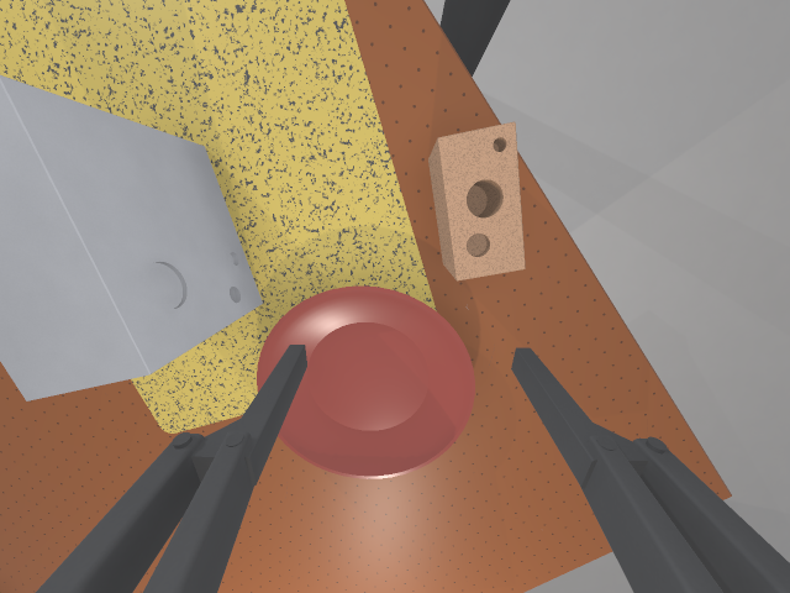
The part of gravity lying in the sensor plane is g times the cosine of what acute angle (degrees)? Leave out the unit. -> 74
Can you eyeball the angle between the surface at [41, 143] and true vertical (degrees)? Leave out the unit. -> 1
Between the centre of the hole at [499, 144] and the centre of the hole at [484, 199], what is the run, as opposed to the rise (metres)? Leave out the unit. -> 0.03
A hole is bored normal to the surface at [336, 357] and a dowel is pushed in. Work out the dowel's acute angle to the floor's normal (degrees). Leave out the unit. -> 0
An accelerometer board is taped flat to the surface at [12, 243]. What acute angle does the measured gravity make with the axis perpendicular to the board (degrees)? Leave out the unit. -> 0
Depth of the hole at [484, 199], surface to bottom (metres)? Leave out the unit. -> 0.04
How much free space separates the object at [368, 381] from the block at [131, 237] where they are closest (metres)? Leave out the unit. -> 0.02
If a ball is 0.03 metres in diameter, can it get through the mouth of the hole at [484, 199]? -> no
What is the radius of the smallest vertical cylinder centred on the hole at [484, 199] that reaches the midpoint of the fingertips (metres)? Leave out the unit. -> 0.09
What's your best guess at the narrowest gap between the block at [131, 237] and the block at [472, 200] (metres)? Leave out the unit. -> 0.17
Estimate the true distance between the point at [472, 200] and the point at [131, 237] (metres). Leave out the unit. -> 0.21
